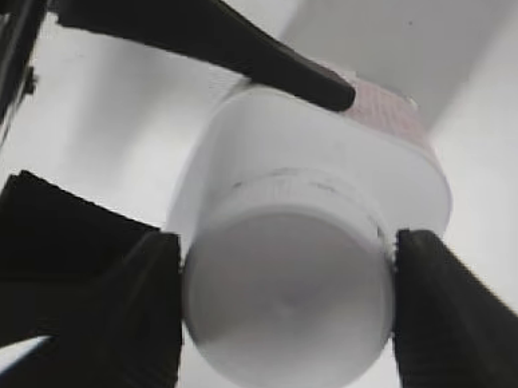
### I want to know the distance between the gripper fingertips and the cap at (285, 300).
4 millimeters

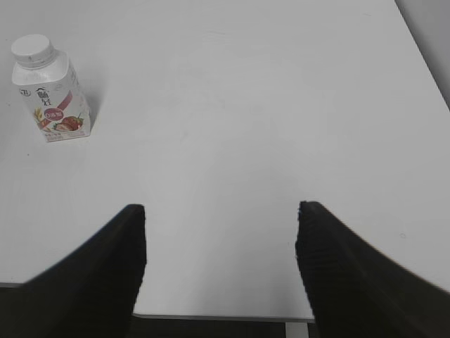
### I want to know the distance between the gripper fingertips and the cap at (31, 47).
325 millimeters

